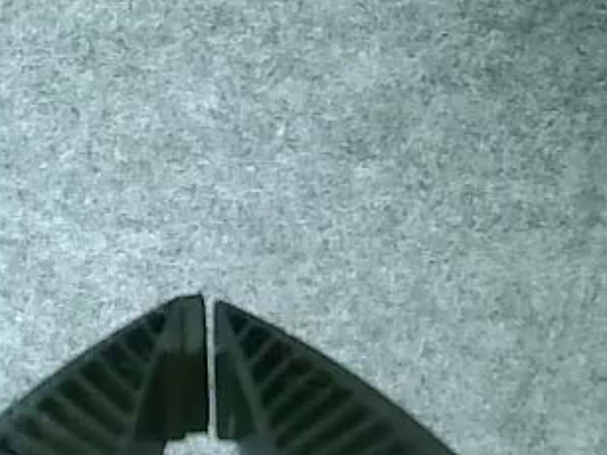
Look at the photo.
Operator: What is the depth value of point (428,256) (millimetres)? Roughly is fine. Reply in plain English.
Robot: The camera is separated from point (428,256) by 251 millimeters.
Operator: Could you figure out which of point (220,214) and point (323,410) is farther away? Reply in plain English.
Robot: Of the two, point (220,214) and point (323,410), the farther is point (220,214).
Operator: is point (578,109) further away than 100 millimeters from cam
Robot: Yes.
